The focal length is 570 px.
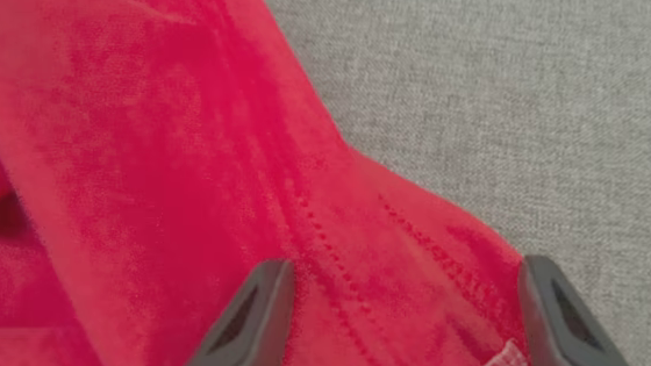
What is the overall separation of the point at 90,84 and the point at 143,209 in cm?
2.7

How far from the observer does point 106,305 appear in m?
0.108

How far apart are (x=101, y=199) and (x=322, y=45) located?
0.072m

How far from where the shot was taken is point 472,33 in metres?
0.155

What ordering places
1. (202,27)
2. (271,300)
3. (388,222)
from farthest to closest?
(202,27) → (388,222) → (271,300)

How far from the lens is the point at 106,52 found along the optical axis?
0.127 meters

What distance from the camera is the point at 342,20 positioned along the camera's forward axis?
0.164 meters

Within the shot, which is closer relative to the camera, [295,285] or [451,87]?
[295,285]

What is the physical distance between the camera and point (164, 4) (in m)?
0.145

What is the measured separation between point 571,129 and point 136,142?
0.320ft

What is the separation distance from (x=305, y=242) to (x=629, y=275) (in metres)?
0.070

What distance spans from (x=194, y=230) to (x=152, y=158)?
0.67 inches

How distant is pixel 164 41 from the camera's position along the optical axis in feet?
0.440

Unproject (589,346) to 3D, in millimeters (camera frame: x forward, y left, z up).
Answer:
(77, -39, -24)

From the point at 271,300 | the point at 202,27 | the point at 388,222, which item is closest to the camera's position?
the point at 271,300

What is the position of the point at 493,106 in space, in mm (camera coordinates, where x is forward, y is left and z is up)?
(140, -42, 19)

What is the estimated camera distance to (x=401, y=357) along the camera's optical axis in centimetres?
10.5

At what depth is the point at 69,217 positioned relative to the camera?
0.369 ft

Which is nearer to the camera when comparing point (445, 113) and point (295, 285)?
point (295, 285)

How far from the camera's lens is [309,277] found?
118 millimetres

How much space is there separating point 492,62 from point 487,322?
7.2cm

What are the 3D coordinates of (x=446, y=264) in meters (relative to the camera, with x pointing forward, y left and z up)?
(0.115, -0.025, -0.017)
